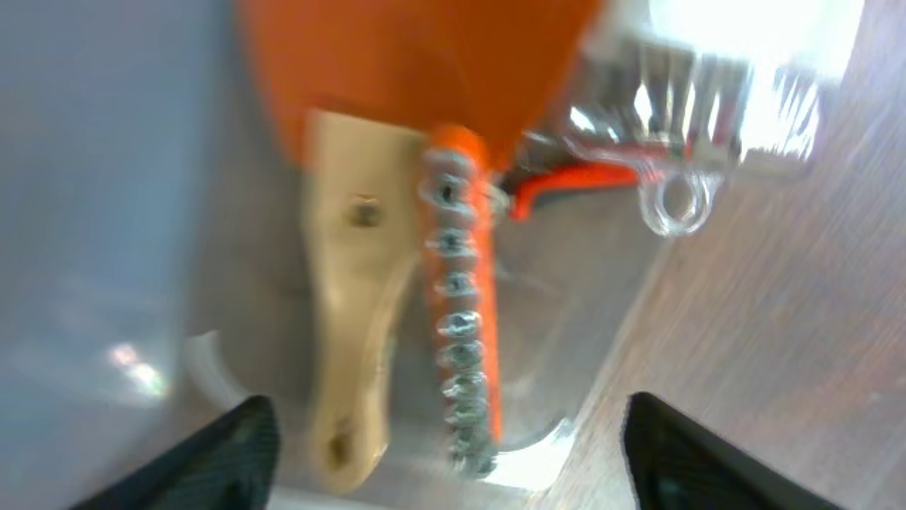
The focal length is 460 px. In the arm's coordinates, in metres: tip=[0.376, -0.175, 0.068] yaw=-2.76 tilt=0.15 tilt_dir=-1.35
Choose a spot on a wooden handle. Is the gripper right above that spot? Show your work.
Wooden handle: at (360, 233)
Spot straight below the gripper: (448, 328)
Error right in the picture ≈ -0.026 m
Error up in the picture ≈ 0.027 m
Picture right, in the arm's axes = (cos(yaw), sin(yaw)) = (cos(-2.76), sin(-2.76)) = (-0.928, -0.372)
Picture up, in the arm's axes = (-sin(yaw), cos(yaw)) = (0.372, -0.928)
Move = error right × picture right + error up × picture up = -0.026 × (-0.928, -0.372) + 0.027 × (0.372, -0.928) = (0.034, -0.015) m
Target = tip + move = (0.376, -0.175) + (0.034, -0.015) = (0.410, -0.190) m
Length of the move = √(0.034² + (-0.015)²) = 0.037 m
Lined up (within 0.02 m)? 0.037 ≥ 0.02, so no
